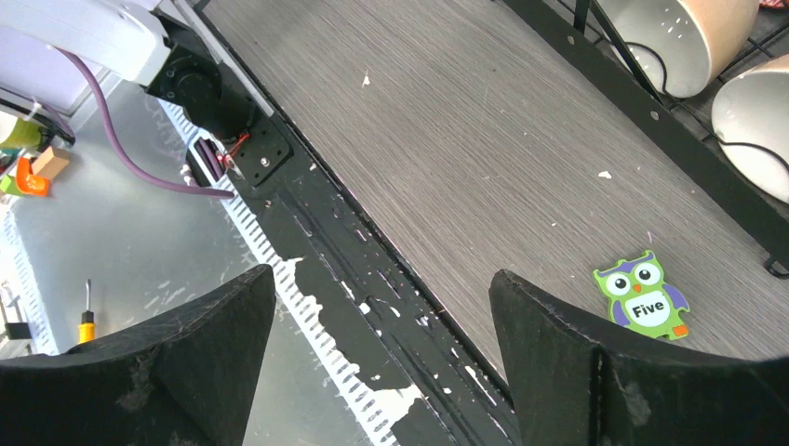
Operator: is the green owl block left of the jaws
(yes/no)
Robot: No
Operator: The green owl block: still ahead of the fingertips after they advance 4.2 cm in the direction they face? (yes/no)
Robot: Yes
